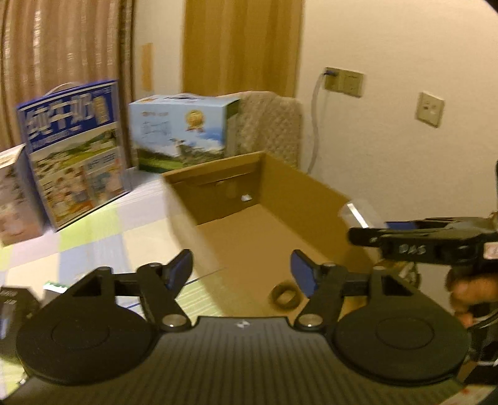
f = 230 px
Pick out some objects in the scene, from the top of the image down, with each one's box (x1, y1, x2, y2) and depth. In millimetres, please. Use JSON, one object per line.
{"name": "brown curtain", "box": [183, 0, 303, 97], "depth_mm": 642}
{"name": "wall socket", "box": [324, 67, 364, 97], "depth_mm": 693}
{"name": "blue milk carton box", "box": [18, 80, 130, 230], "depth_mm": 358}
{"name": "beige knitted chair cover", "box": [230, 91, 302, 167], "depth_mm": 824}
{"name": "blue milk carton box", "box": [129, 94, 240, 173], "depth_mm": 549}
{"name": "open cardboard box", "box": [164, 152, 373, 322], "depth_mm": 480}
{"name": "brown tape roll", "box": [269, 281, 303, 312], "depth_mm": 328}

